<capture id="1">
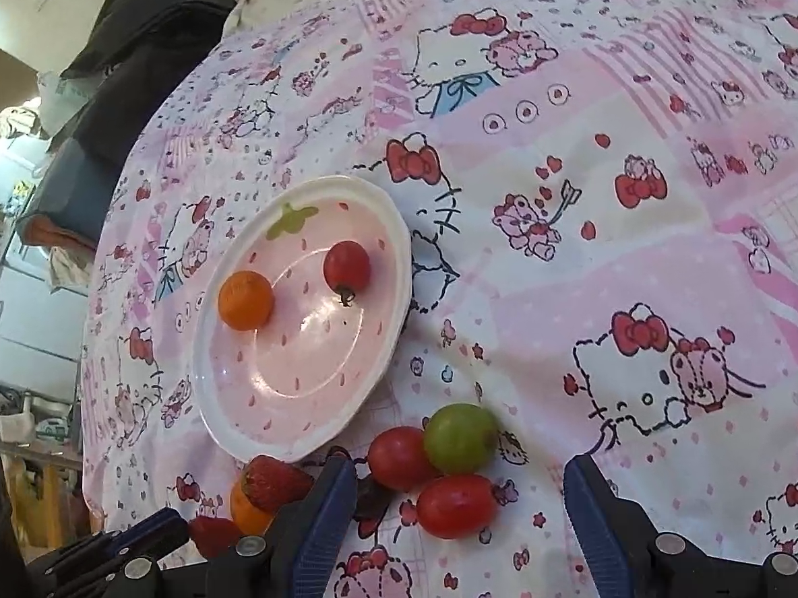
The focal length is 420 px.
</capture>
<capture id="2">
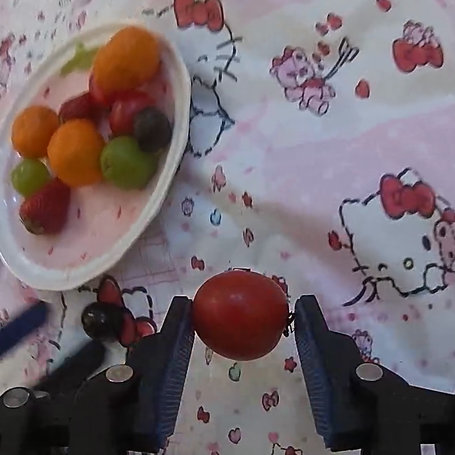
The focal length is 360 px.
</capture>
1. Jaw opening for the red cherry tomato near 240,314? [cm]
3.2
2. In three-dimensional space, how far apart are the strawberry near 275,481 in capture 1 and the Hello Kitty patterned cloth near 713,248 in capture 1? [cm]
23.8
